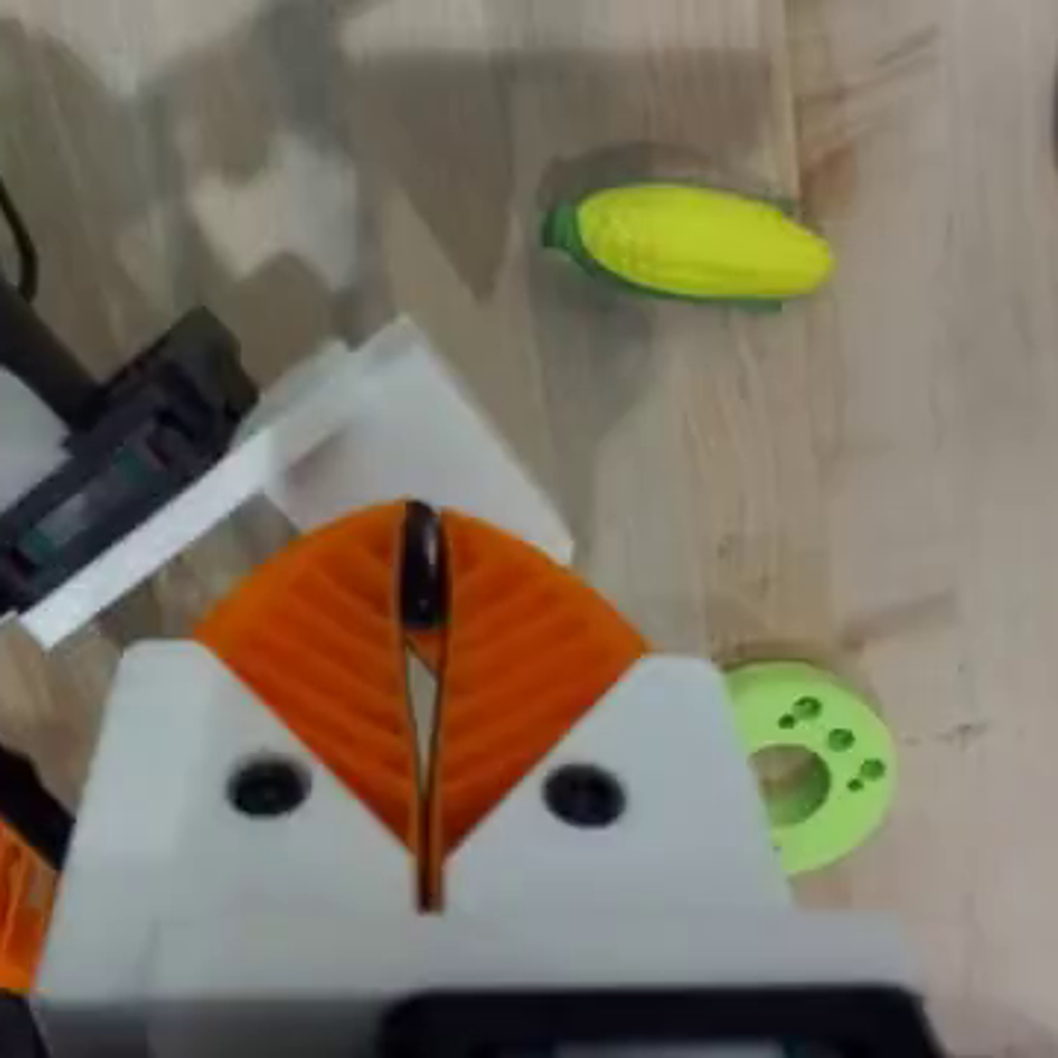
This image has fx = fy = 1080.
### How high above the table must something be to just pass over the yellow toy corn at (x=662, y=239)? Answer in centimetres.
3.0 cm

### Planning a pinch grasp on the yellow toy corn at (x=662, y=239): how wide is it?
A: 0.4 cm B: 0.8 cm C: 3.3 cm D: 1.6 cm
C: 3.3 cm

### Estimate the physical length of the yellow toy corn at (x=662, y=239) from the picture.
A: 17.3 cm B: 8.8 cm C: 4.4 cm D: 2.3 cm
B: 8.8 cm

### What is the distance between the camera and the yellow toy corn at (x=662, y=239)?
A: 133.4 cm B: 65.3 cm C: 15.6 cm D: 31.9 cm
D: 31.9 cm

